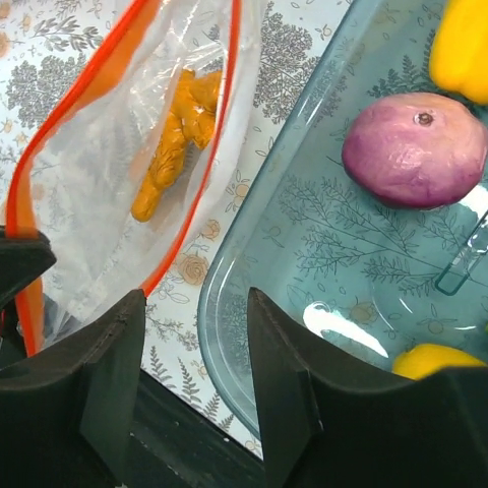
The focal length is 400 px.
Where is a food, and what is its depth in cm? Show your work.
Pixel: (415, 149)
Edge pixels: (403, 207), (426, 94)
Span in pixels = √((426 − 403)² + (207 − 94)²) = 115 px
True span ≈ 6.7 cm
Distance = focal length × true span / span in pixels = 400 × 6.7 / 115 = 23.3 cm
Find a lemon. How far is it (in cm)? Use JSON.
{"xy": [421, 361], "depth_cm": 23.5}
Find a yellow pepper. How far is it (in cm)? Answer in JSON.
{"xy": [478, 50], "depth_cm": 21.0}
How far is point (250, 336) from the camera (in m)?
0.14
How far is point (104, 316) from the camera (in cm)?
11.4
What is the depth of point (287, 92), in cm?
31.2
